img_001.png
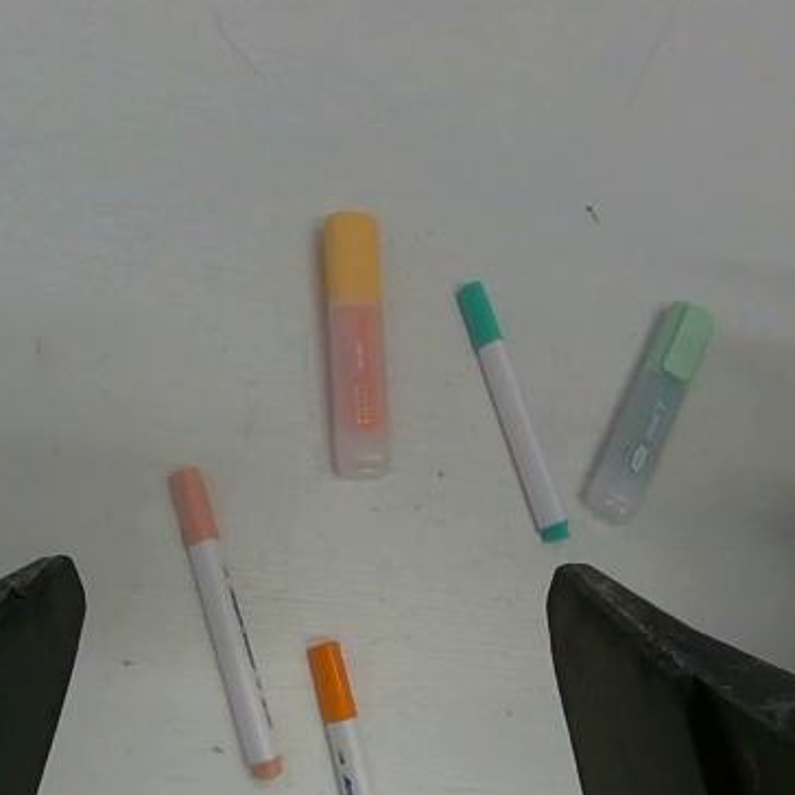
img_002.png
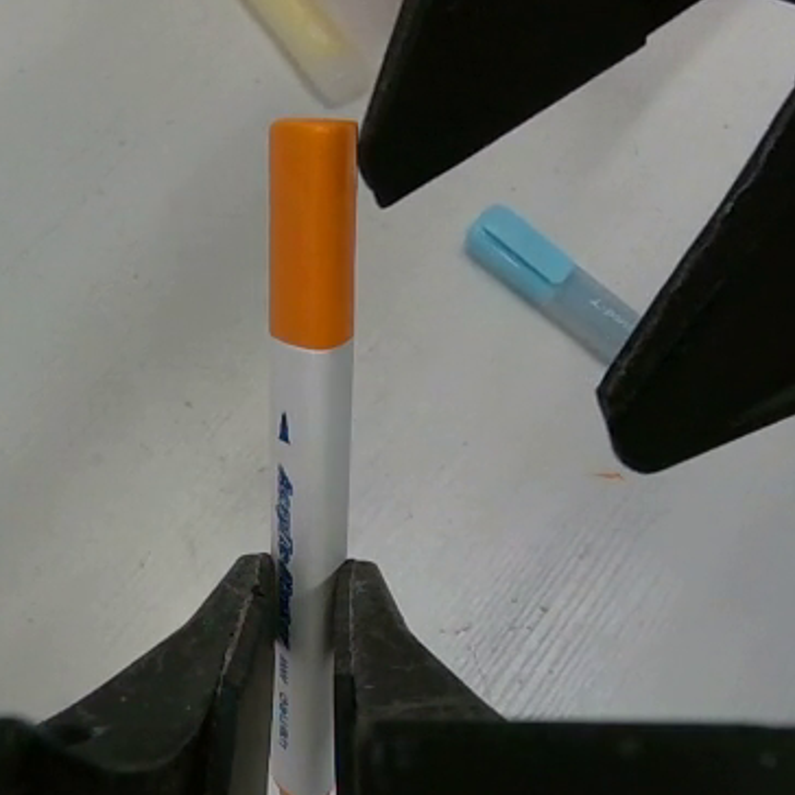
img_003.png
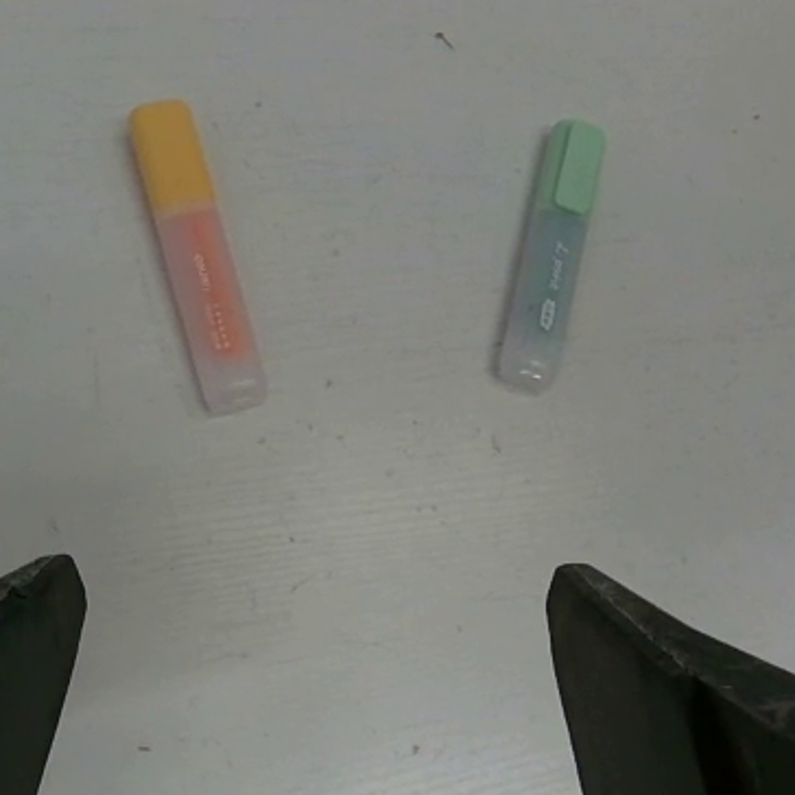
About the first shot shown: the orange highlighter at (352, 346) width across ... 2.5 cm
